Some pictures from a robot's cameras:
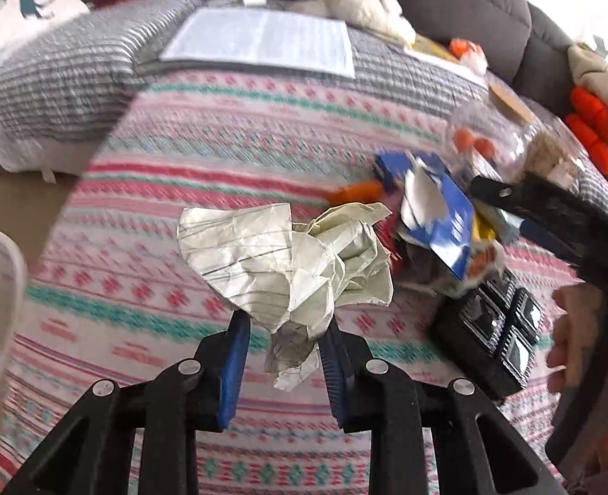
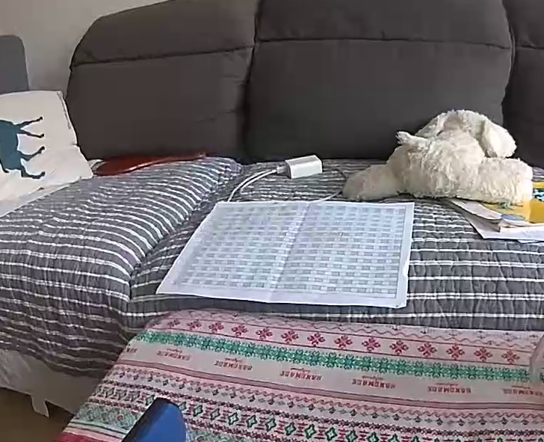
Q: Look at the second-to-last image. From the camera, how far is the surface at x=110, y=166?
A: 0.246 m
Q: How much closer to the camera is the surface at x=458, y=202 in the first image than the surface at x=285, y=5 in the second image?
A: 0.812 m
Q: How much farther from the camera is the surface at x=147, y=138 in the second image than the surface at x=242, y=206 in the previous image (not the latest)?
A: 0.839 m
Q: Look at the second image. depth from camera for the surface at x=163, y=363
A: 0.465 m
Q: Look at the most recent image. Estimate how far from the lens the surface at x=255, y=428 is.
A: 0.370 m
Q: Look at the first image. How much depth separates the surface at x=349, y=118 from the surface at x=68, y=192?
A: 0.186 m
